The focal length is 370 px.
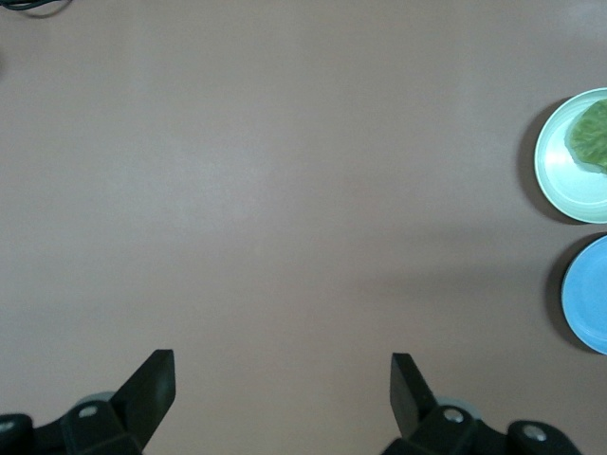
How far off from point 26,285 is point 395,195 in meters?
0.640

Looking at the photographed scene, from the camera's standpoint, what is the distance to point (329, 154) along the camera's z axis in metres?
0.584

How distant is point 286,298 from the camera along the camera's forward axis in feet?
1.975

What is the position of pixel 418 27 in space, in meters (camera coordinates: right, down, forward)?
(0.174, -0.316, 0.566)

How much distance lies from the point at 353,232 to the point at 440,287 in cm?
16.6

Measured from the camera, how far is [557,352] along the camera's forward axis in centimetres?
58.5

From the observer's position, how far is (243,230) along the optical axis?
59.9 centimetres

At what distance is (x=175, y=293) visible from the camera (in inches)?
24.05

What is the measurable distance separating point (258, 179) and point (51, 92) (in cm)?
37.2

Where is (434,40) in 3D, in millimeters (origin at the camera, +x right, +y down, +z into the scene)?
(199, -297, 566)

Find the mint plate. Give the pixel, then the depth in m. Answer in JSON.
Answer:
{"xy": [561, 180], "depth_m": 0.565}

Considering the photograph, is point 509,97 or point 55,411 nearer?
point 509,97

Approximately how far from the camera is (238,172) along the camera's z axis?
1.947 ft

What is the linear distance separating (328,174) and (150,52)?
0.349m

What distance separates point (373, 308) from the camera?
59.6 cm

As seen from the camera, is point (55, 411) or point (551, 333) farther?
point (55, 411)

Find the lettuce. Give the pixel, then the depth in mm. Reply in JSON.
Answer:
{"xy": [590, 138], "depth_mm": 558}

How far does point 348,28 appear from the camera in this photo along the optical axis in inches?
22.47
